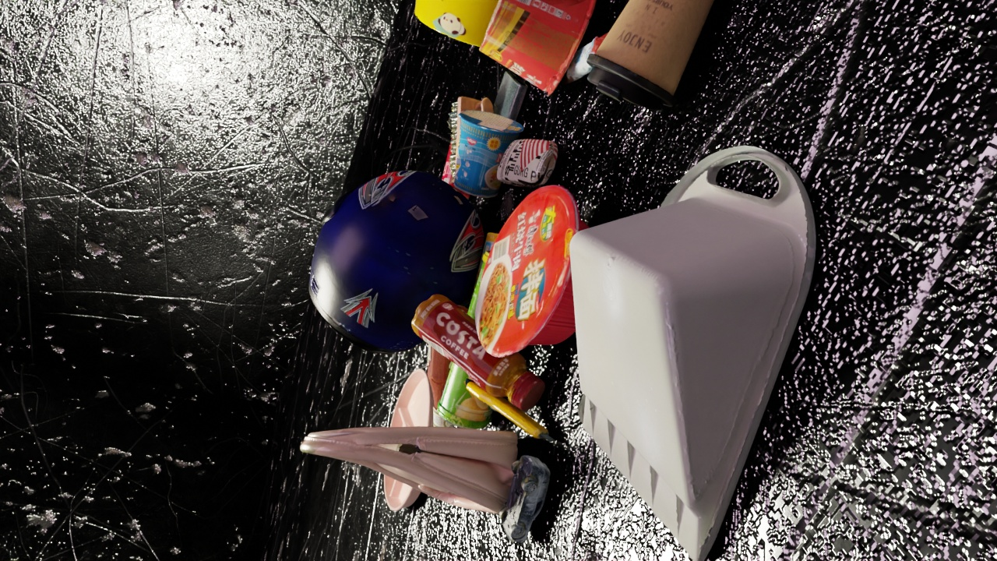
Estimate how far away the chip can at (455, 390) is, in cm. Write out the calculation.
Opposite edges: (476, 283), (490, 423)
Physical size across the view ≈ 17.6 cm
Size in pixels = √((490 - 476)² + (423 - 283)²) = 141 px
Focal length ≈ 710 px
Depth = focal length · physical size / size in pixels = 710 · 17.6 / 141 = 88.6 cm
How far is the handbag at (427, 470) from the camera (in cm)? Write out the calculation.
Opposite edges: (303, 438), (512, 475)
Physical size across the view ≈ 24.5 cm
Size in pixels = √((512 - 303)² + (475 - 438)²) = 212 px
Depth = focal length · physical size / size in pixels = 710 · 24.5 / 212 = 82.1 cm
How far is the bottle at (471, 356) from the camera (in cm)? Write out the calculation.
Opposite edges: (419, 303), (537, 401)
Physical size across the view ≈ 17.6 cm
Size in pixels = √((537 - 419)² + (401 - 303)²) = 153 px
Depth = focal length · physical size / size in pixels = 710 · 17.6 / 153 = 81.7 cm
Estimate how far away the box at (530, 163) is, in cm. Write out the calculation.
Opposite edges: (498, 164), (555, 164)
Physical size across the view ≈ 7.7 cm
Size in pixels = 555 - 498 = 57 px
Depth = focal length · physical size / size in pixels = 710 · 7.7 / 57 = 95.9 cm
